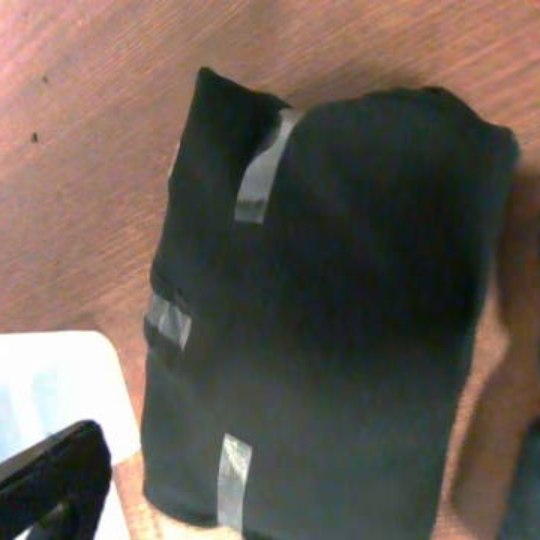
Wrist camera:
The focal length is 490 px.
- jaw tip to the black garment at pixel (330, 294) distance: 7 centimeters
